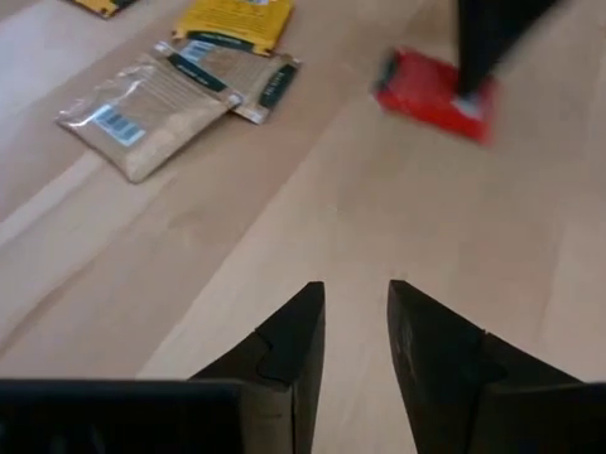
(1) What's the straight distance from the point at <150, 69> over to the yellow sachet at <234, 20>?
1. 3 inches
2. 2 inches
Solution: 1
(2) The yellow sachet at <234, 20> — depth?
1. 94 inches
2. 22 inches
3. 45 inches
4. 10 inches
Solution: 4
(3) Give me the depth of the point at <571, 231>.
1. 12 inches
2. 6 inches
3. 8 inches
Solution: 3
